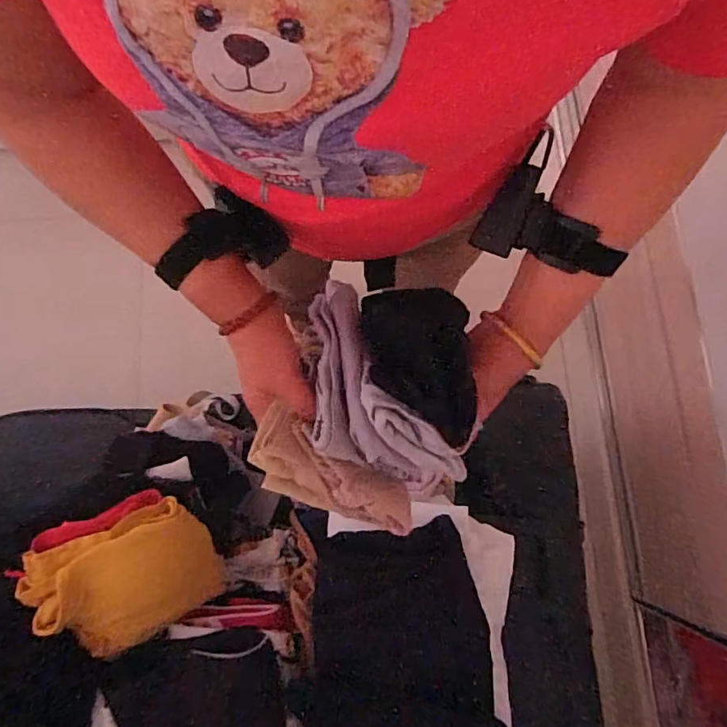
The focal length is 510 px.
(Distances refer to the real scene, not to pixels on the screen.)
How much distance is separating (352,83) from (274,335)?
0.22m

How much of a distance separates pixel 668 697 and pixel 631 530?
0.31 m

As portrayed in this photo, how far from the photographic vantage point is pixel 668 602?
0.96 meters

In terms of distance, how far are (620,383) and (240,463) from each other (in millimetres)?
770

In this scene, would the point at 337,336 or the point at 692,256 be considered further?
the point at 692,256

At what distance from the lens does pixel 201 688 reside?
551mm

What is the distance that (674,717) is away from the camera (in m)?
1.01

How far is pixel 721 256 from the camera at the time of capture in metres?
0.79

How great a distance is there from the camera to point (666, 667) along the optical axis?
3.449 feet

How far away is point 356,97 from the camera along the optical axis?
0.20 meters

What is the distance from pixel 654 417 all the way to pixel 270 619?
768 mm

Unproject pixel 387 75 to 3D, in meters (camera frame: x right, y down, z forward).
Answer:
(0.009, -0.108, 0.190)

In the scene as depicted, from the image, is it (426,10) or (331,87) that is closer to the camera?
(426,10)

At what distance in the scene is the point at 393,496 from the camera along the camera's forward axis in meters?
0.40

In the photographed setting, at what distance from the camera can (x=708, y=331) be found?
2.700ft

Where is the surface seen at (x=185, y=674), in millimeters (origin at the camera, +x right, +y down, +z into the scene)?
(-193, 333, 553)

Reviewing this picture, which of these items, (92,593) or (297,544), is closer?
(92,593)

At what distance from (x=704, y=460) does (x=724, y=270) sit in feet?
0.99

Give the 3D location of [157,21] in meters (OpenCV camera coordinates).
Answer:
(-0.072, -0.119, 0.172)

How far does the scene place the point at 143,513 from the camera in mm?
540

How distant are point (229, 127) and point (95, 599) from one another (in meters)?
0.51

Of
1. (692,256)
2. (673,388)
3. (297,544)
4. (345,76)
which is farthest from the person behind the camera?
(673,388)

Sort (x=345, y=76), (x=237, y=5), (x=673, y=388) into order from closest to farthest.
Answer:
(x=237, y=5) < (x=345, y=76) < (x=673, y=388)
